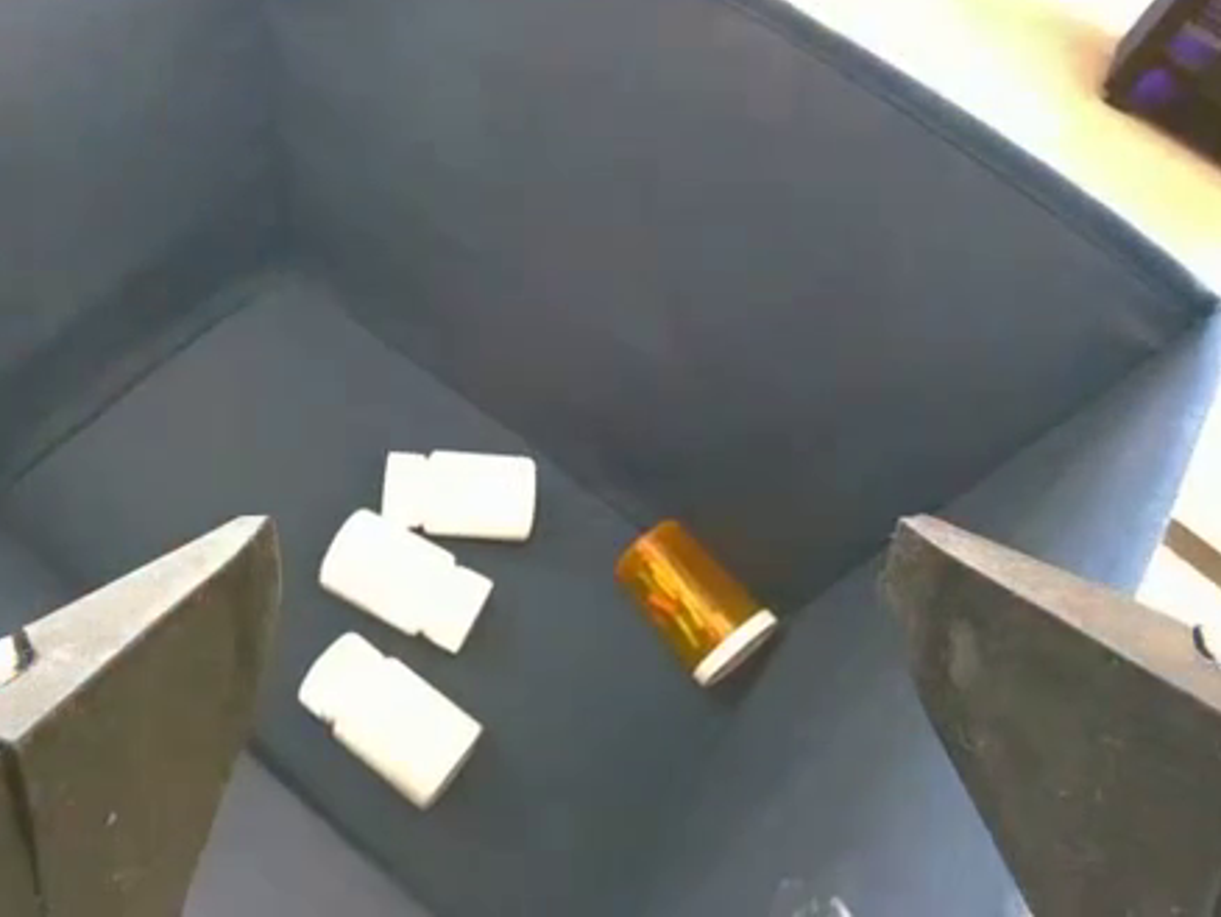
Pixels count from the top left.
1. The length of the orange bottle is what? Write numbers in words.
Seven centimetres
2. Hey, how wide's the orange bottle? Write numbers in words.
Four centimetres
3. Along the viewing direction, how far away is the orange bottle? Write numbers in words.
Forty-two centimetres
